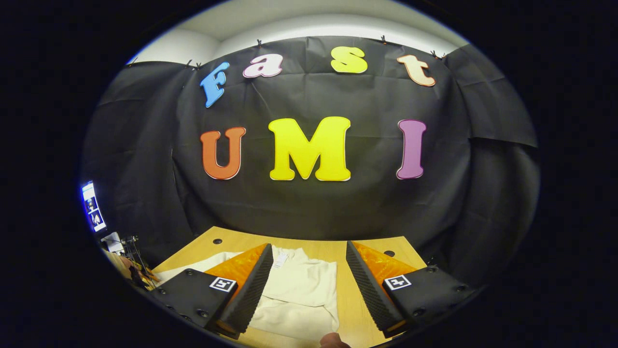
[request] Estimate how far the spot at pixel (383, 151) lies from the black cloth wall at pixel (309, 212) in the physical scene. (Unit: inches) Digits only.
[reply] 18.8
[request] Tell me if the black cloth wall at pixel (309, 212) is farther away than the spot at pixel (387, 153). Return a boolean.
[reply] true
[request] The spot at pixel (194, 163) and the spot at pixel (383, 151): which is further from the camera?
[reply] spot at pixel (194, 163)
